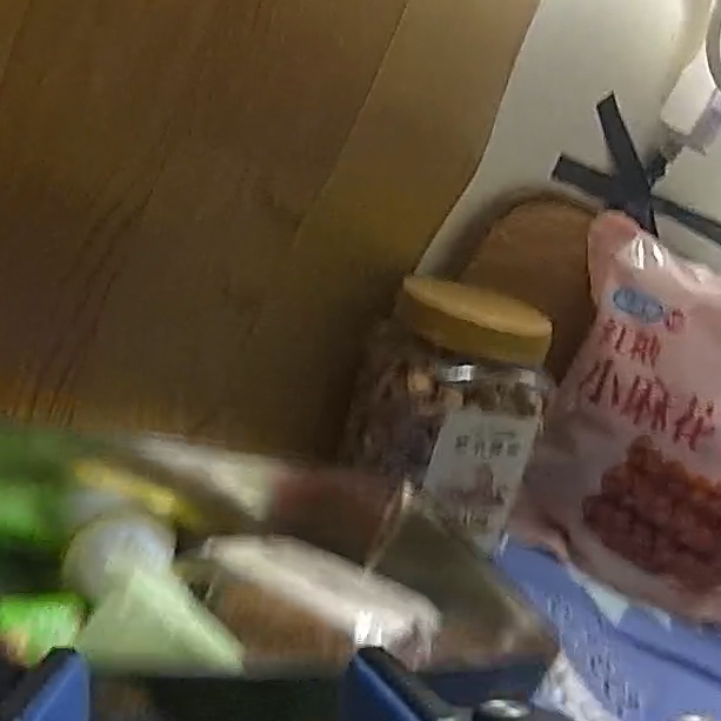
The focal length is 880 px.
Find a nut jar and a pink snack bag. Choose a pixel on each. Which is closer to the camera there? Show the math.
Nut jar: at (452, 385), depth ≈ 45.0 cm
Pink snack bag: at (707, 395), depth ≈ 50.3 cm
Depths: 45.0 < 50.3
Closer to the camera: nut jar
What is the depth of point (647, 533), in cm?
53.4
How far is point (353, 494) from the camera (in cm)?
39.4
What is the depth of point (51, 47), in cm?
36.0
